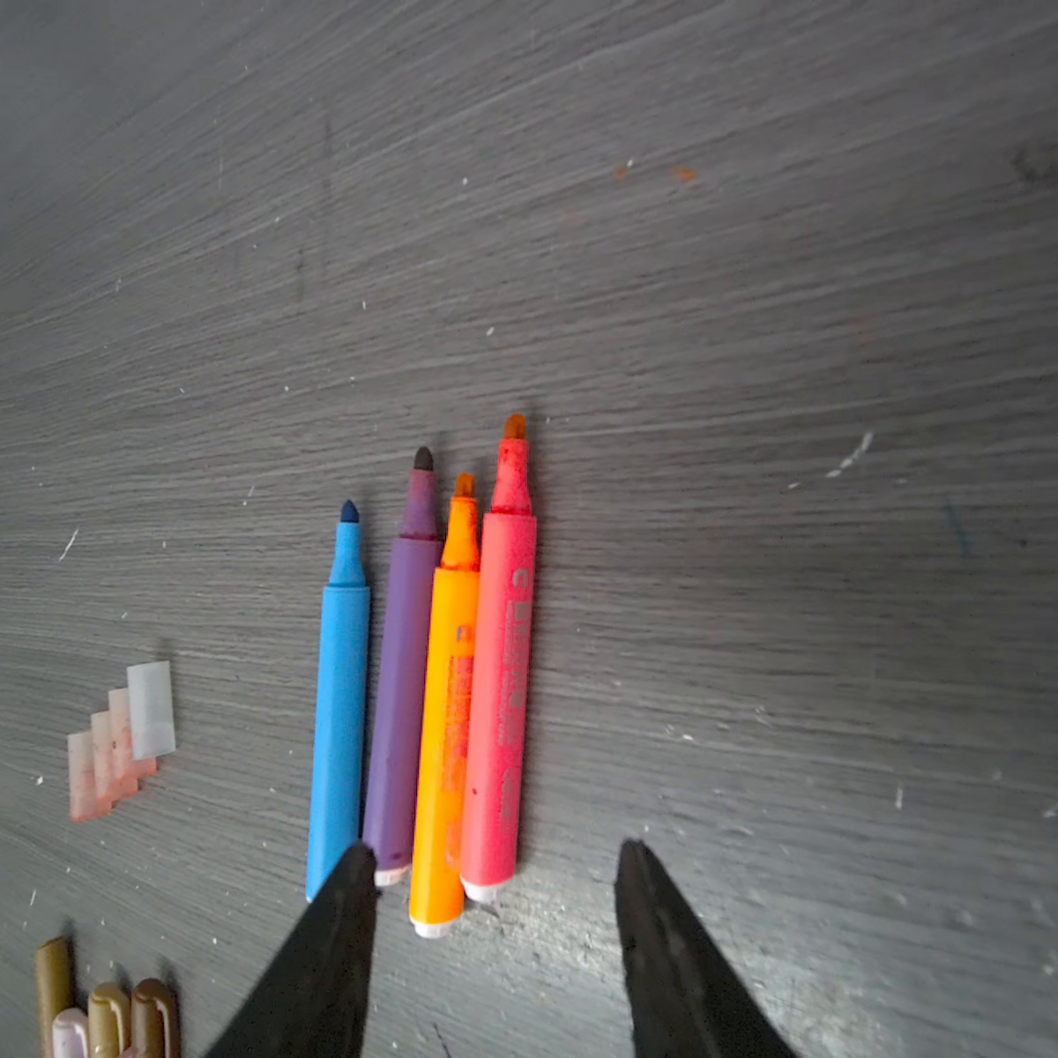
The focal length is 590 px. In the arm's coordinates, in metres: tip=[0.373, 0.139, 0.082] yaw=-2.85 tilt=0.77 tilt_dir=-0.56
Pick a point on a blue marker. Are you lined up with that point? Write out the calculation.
Blue marker: at (340, 699)
Going straight down, the gripper lands at: (495, 872)
Error right in the picture ≈ -0.091 m
Error up in the picture ≈ 0.011 m
Picture right, in the arm's axes = (cos(yaw), sin(yaw)) = (cos(-2.85), sin(-2.85)) = (-0.958, -0.287)
Picture up, in the arm's axes = (-sin(yaw), cos(yaw)) = (0.287, -0.958)
Move = error right * picture right + error up * picture up = -0.091 * (-0.958, -0.287) + 0.011 * (0.287, -0.958) = (0.090, 0.016) m
Goal = tip + move = (0.373, 0.139) + (0.090, 0.016) = (0.463, 0.155) m
Distance to move = sqrt(0.090^2 + 0.016^2) = 0.091 m
Lined up (within 0.02 m)? 0.091 >= 0.02, so no
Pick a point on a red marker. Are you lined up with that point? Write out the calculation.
Red marker: at (511, 526)
Going straight down, the gripper lands at: (495, 872)
Error right in the picture ≈ -0.028 m (measured parallel to the ground, though from here the point appears right of the landing spot)
Error up in the picture ≈ 0.057 m
Picture right, in the arm's axes = (cos(yaw), sin(yaw)) = (cos(-2.85), sin(-2.85)) = (-0.958, -0.287)
Picture up, in the arm's axes = (-sin(yaw), cos(yaw)) = (0.287, -0.958)
Move = error right * picture right + error up * picture up = -0.028 * (-0.958, -0.287) + 0.057 * (0.287, -0.958) = (0.043, -0.047) m
Goal = tip + move = (0.373, 0.139) + (0.043, -0.047) = (0.416, 0.092) m
Distance to move = sqrt(0.043^2 + (-0.047)^2) = 0.064 m
Lined up (within 0.02 m)? 0.064 >= 0.02, so no
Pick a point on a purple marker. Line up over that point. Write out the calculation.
Purple marker: at (417, 548)
Going straight down, the gripper lands at: (495, 872)
Error right in the picture ≈ -0.059 m
Error up in the picture ≈ 0.053 m
Picture right, in the arm's axes = (cos(yaw), sin(yaw)) = (cos(-2.85), sin(-2.85)) = (-0.958, -0.287)
Picture up, in the arm's axes = (-sin(yaw), cos(yaw)) = (0.287, -0.958)
Move = error right * picture right + error up * picture up = -0.059 * (-0.958, -0.287) + 0.053 * (0.287, -0.958) = (0.072, -0.034) m
Goal = tip + move = (0.373, 0.139) + (0.072, -0.034) = (0.445, 0.105) m
Distance to move = sqrt(0.072^2 + (-0.034)^2) = 0.080 m
Lined up before the move (within 0.02 m)? 0.080 >= 0.02, so no
